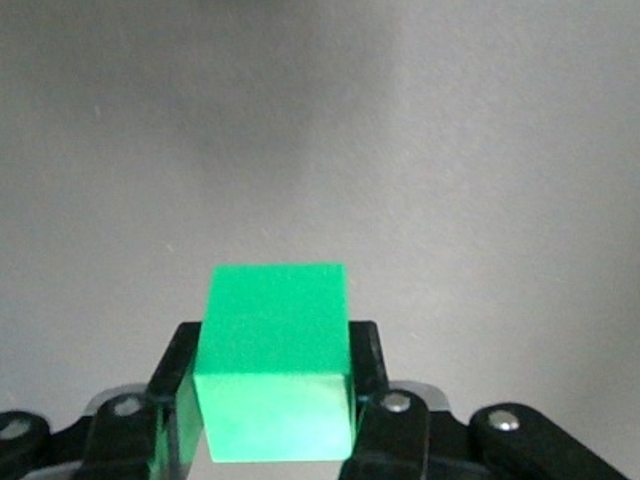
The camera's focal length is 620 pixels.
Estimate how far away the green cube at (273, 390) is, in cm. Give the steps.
Physical size ≈ 4.5 cm
Opposite edges: (270, 267), (276, 459)
Size in the image = √((276 - 270)² + (459 - 267)²) = 192 px
Distance = focal length × physical size / size in the image = 620 × 4.5 / 192 = 14.5 cm
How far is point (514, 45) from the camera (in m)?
0.218
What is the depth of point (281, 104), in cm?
23.7
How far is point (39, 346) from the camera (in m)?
0.344
